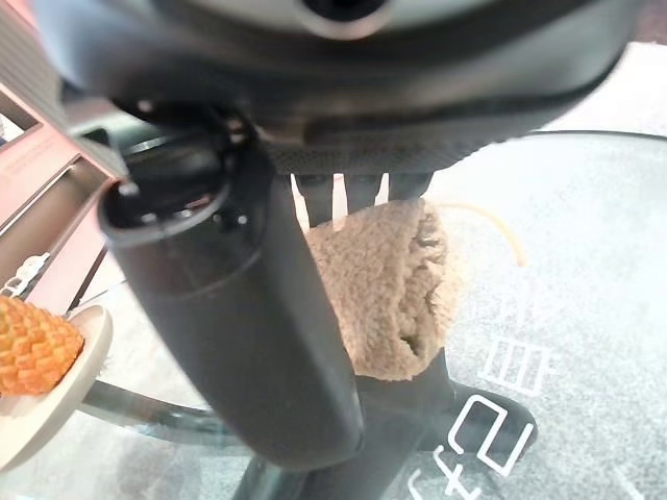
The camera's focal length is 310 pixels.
Of pixel (518, 70) and pixel (426, 420), which sits deeper in the scene? -> Pixel (426, 420).
Of pixel (412, 419) and pixel (385, 128), which sits deeper in the scene? -> Pixel (412, 419).
Of pixel (85, 115) and pixel (556, 257), which sits deeper in the scene? -> Pixel (556, 257).
How far away does pixel (501, 321) sit from the point where this was shot? -> ~15.2 centimeters.
Compute the norm of the vector from pixel (385, 128) to pixel (426, 420). -> ~12.9 centimeters.
Quick check: how far is pixel (501, 321) from pixel (556, 257)? -> ~4.3 centimeters.
Determine the distance from pixel (412, 419) to pixel (518, 70). -> ~13.6 centimeters.
